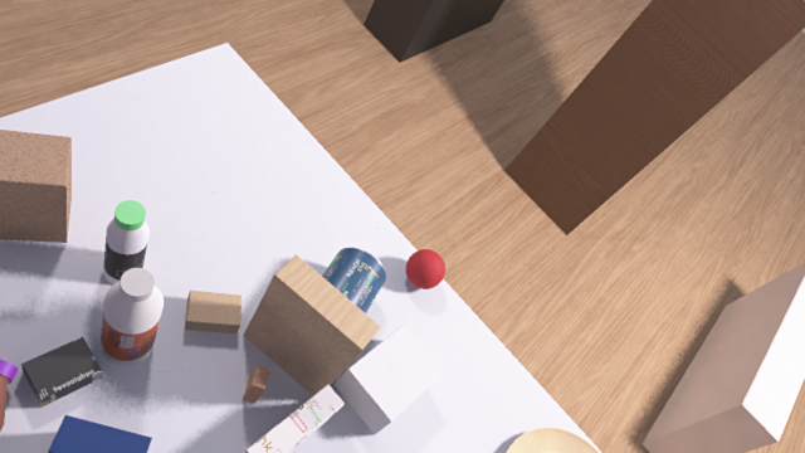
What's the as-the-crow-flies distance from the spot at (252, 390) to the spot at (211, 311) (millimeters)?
109

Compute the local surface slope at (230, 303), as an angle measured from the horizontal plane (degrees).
0

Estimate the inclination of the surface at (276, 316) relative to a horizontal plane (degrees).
90

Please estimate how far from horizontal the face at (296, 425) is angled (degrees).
0

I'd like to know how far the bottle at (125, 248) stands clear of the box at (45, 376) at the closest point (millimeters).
79

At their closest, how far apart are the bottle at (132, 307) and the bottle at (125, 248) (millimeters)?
43

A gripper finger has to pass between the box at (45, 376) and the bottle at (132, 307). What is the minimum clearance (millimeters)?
13

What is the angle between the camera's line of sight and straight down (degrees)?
41

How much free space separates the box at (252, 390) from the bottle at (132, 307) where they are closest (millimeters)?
113

